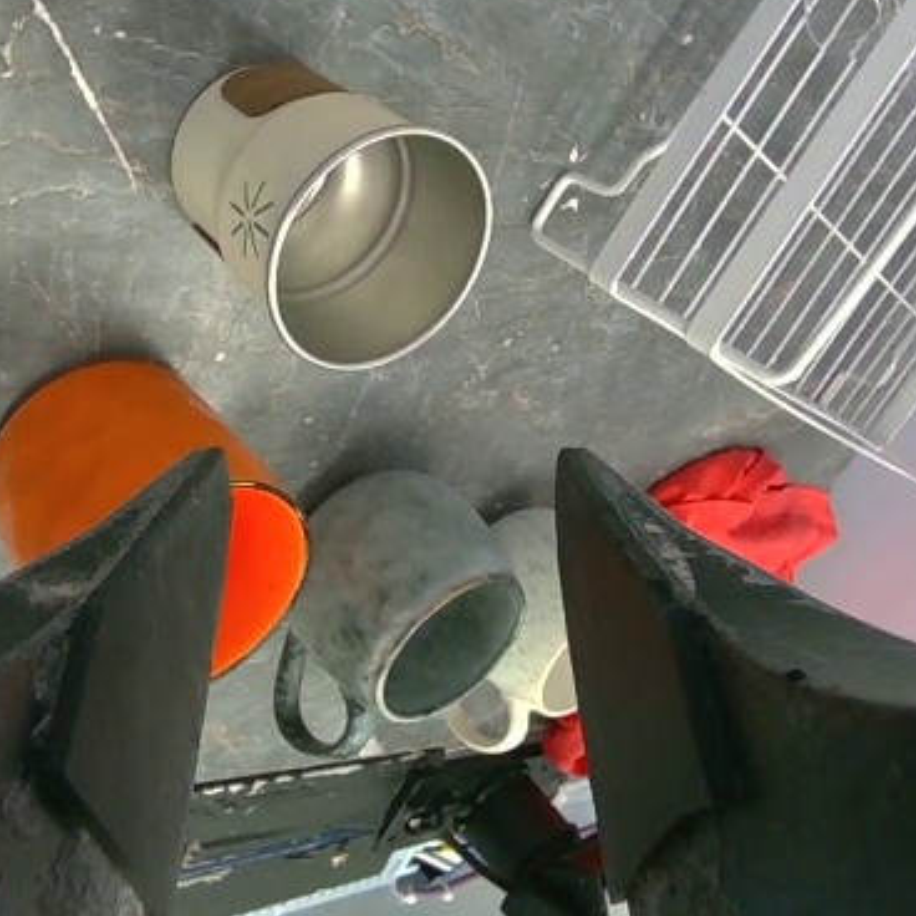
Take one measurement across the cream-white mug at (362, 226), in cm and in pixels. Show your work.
Physical size: about 10.2 cm
Endpoints: (239, 69), (439, 324)
Size in the image = sqrt((439 - 239)^2 + (324 - 69)^2) = 324 px
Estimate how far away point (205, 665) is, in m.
0.128
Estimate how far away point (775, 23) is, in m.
0.383
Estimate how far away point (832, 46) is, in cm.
50.7
